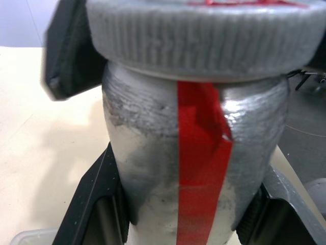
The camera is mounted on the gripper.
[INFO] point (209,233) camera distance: 6.3 centimetres
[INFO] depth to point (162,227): 6.2 centimetres
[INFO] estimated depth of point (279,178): 6.4 centimetres
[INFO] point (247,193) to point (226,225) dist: 1.4 centimetres
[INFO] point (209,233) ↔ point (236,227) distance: 1.3 centimetres
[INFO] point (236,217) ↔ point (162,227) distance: 2.4 centimetres
